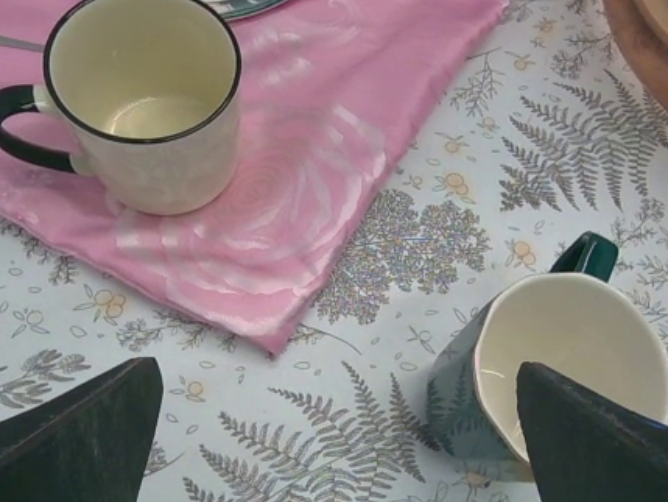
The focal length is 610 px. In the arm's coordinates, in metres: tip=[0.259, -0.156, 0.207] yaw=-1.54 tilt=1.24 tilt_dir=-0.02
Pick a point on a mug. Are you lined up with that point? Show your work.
Mug: at (142, 61)
Going straight down, the gripper lands at: (283, 457)
Offset right in the image ≈ -0.089 m
Offset up in the image ≈ 0.201 m
Image right, in the arm's axes = (cos(yaw), sin(yaw)) = (cos(-1.54), sin(-1.54)) = (0.031, -1.000)
Image up, in the arm's axes = (-sin(yaw), cos(yaw)) = (1.000, 0.031)
Move = offset right * image right + offset up * image up = -0.089 * (0.031, -1.000) + 0.201 * (1.000, 0.031) = (0.198, 0.095) m
Target = tip + move = (0.259, -0.156) + (0.198, 0.095) = (0.457, -0.061) m
Distance to move = sqrt(0.198^2 + 0.095^2) = 0.220 m
Lined up (within 0.02 m)? 0.220 >= 0.02, so no
